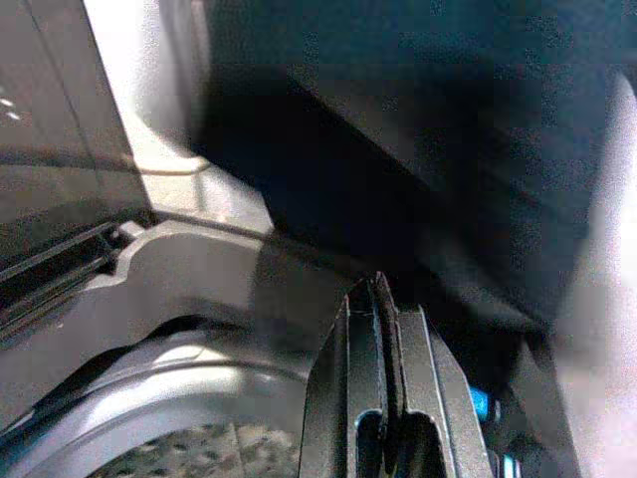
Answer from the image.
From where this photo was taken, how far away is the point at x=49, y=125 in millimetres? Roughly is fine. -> 313 mm
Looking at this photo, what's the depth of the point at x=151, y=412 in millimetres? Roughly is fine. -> 401 mm
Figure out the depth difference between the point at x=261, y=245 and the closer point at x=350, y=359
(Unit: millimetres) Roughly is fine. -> 290 mm
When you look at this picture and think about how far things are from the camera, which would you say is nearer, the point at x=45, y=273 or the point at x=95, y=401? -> the point at x=45, y=273
